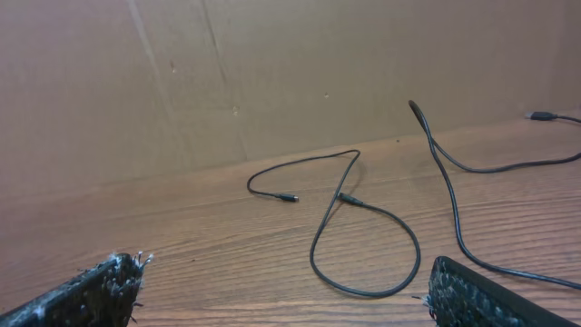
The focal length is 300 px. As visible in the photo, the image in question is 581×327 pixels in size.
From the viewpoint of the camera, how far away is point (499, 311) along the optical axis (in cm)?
6.4

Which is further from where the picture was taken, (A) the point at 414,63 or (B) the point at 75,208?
(B) the point at 75,208

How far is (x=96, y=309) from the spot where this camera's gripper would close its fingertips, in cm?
5.2

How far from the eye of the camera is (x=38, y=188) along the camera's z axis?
2.432ft

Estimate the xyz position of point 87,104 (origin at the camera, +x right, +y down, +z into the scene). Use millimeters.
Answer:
(-436, -126, 635)

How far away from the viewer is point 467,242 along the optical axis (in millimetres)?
323

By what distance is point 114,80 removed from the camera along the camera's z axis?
60.7 centimetres

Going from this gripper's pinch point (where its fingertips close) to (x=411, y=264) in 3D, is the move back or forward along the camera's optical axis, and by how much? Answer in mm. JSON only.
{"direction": "forward", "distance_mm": 217}

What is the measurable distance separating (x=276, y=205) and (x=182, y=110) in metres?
0.31

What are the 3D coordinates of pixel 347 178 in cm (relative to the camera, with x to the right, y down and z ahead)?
(10.1, 2.8, 50.2)

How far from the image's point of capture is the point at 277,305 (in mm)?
303

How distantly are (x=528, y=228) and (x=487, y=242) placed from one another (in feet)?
0.17

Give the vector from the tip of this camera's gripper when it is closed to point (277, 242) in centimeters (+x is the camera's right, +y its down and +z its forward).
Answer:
(-1.4, 7.2, 29.8)

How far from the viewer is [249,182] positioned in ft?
1.84

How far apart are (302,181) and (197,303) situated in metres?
0.27

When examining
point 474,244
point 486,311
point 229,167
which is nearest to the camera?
point 486,311

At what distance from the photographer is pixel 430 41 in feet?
1.73

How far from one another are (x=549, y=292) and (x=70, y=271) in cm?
57.9

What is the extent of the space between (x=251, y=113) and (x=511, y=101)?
20.01 inches

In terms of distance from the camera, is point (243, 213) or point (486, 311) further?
point (243, 213)

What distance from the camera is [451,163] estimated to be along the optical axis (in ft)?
1.55

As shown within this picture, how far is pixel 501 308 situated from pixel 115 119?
732 mm

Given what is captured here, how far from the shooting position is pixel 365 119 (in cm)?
60.1

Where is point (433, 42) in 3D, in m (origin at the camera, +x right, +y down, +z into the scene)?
(0.263, -0.217, 0.529)

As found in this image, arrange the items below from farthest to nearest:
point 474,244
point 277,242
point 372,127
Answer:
point 372,127, point 277,242, point 474,244

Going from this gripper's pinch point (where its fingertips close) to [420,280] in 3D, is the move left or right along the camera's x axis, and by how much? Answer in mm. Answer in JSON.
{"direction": "right", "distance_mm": 133}

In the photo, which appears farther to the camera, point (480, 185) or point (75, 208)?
point (75, 208)
